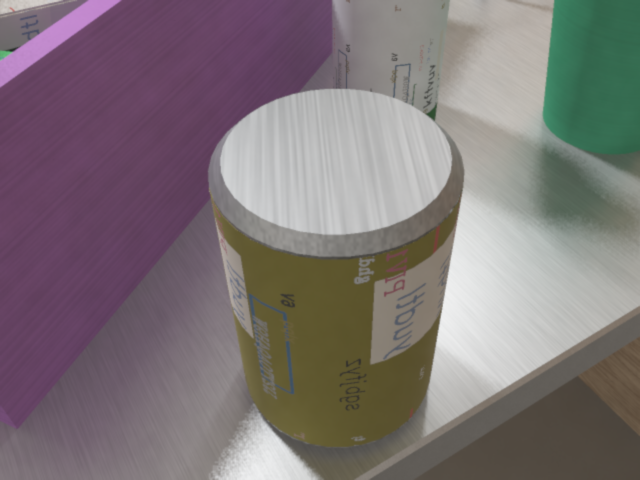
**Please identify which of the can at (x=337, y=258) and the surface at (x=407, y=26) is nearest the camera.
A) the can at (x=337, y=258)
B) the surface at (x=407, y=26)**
A

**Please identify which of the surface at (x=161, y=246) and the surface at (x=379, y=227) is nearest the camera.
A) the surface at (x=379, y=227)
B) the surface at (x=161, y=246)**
A

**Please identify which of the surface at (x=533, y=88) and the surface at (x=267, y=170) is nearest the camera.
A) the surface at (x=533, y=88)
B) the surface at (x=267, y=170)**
B

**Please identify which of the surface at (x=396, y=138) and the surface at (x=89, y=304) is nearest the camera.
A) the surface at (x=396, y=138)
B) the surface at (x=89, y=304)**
A

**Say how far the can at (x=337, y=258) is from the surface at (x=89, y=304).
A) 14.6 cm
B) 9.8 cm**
A

